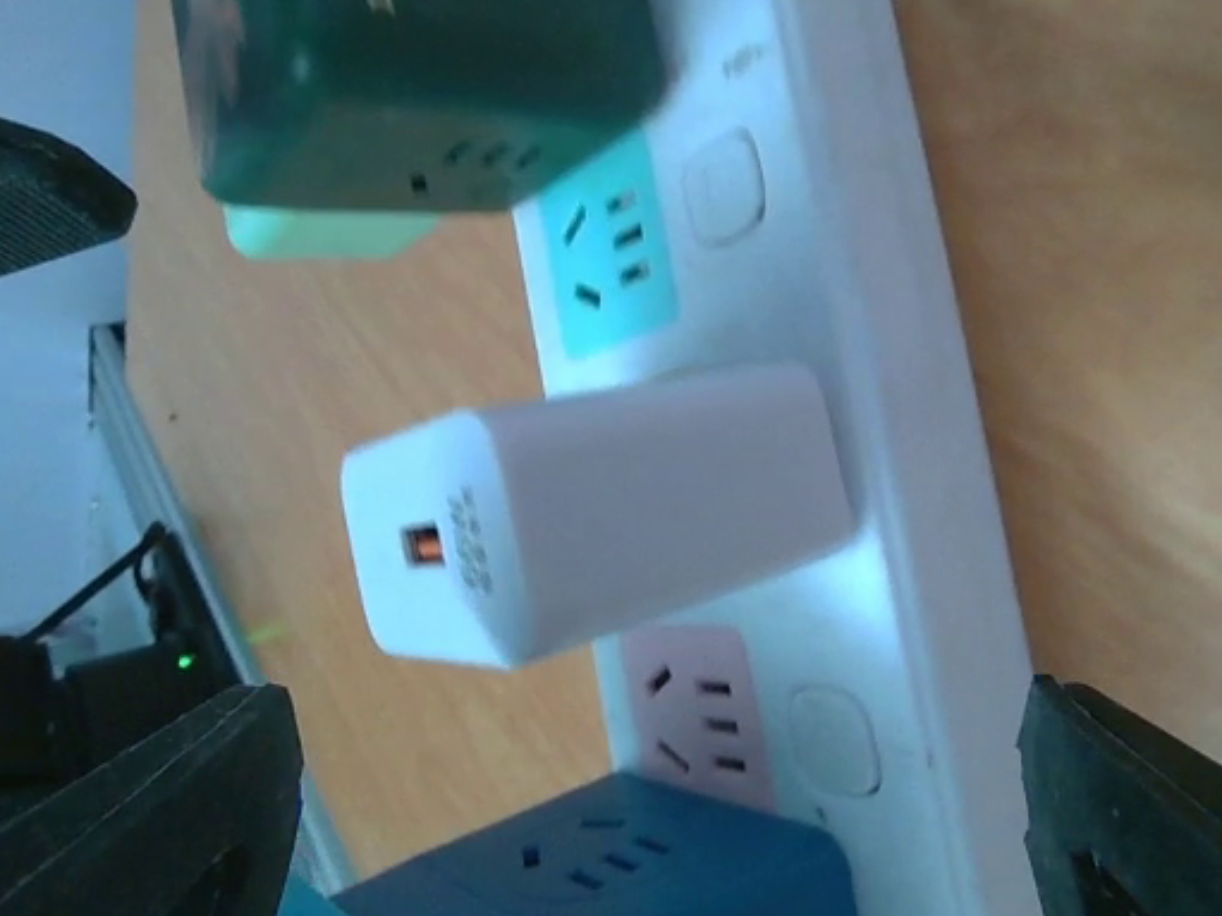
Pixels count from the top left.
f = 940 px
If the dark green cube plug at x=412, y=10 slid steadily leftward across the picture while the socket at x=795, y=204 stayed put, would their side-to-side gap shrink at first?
no
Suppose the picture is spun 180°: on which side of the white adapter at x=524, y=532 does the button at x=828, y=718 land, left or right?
left
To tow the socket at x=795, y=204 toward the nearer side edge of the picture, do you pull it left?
no
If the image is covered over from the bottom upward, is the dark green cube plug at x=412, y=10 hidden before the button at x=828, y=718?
no
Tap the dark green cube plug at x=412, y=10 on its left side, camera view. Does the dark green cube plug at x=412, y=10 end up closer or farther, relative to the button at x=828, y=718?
closer
